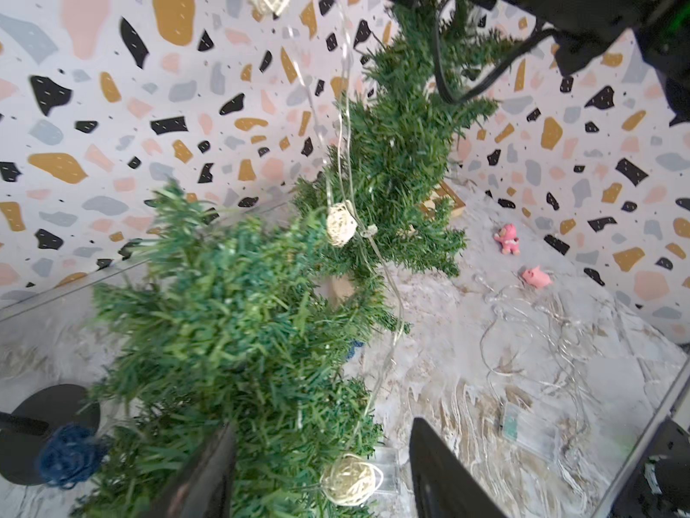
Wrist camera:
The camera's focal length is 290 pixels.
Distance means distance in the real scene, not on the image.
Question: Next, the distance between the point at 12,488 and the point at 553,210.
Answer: About 104.9 centimeters apart.

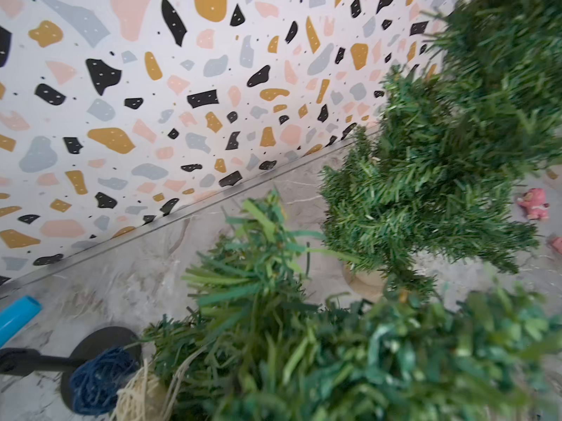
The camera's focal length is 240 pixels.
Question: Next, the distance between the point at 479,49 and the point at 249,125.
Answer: About 39.5 centimeters apart.

